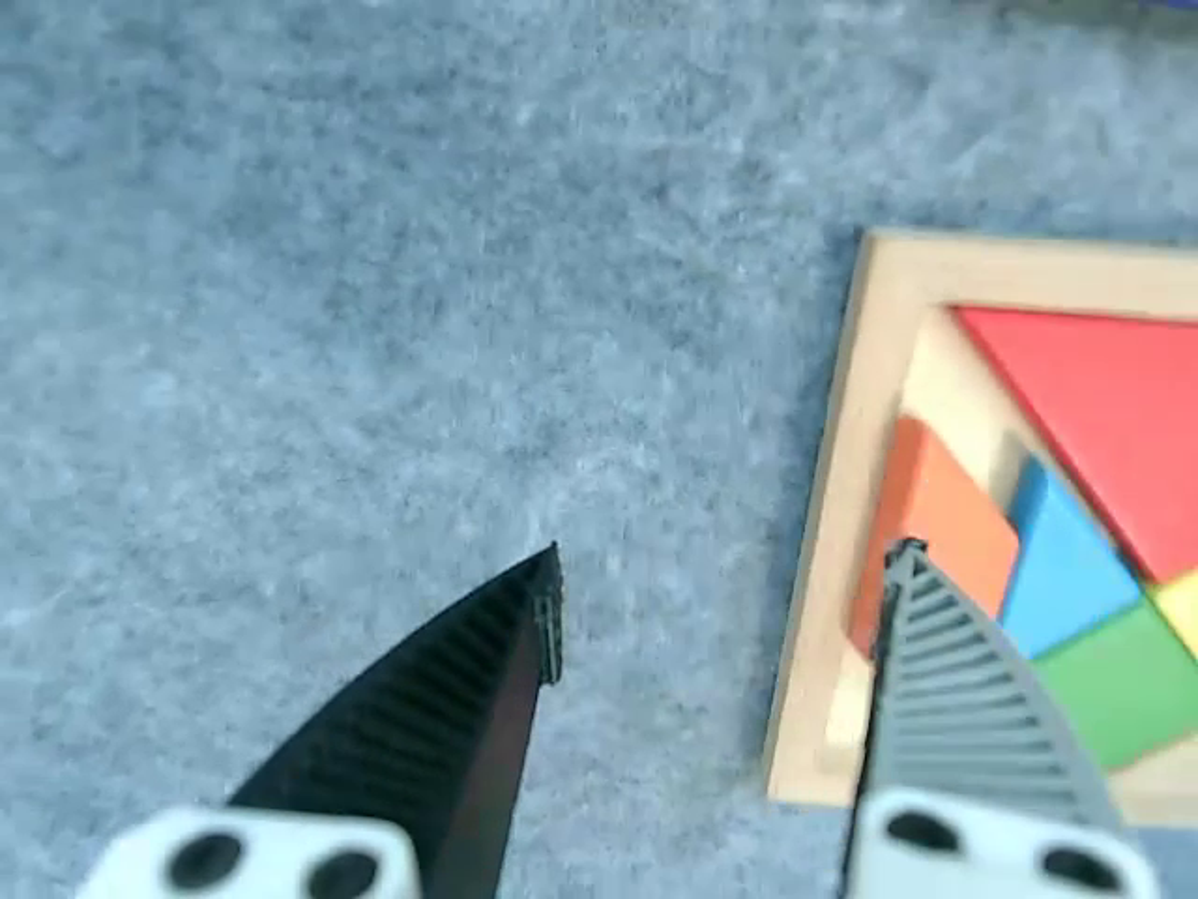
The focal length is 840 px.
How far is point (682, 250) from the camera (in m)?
0.138
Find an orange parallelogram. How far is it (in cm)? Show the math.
Location: (936, 525)
Edge pixels: (869, 531), (1012, 566)
Apparent span = √((1012 − 869)² + (566 − 531)²) = 147 px
Physical span ≈ 2.7 cm
Depth = focal length × physical span ÷ apparent span = 840 × 2.7 ÷ 147 = 15.4 cm
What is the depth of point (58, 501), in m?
0.163
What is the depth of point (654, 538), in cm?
16.3
